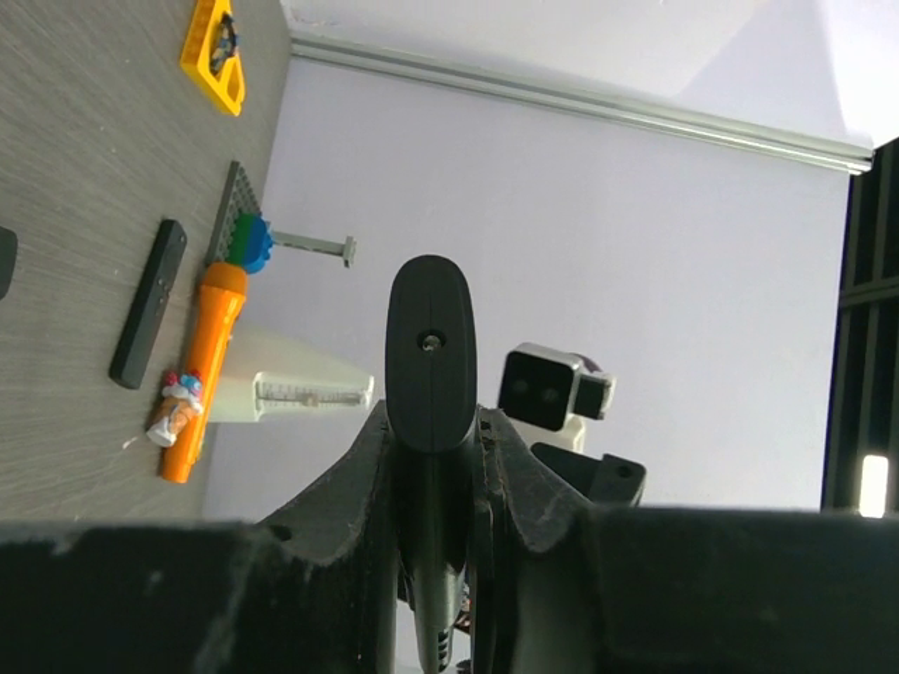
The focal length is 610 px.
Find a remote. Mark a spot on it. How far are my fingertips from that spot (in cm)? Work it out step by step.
Where the fingertips would meet: at (442, 413), depth ≈ 14.9 cm
Remote: at (129, 361), depth ≈ 49.1 cm
Forward = object depth − fingertip depth = 49.1 − 14.9 = 34.2 cm
Right of the fingertips ≈ -26.1 cm
Down from the fingertips ≈ 0.0 cm
Total distance = √(forward² + right² + down²) = √(34.2² + (-26.1)² + 0.0²) = 43.0 cm
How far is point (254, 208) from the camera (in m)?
0.78
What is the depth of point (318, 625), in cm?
4.9
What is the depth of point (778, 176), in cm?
99.1
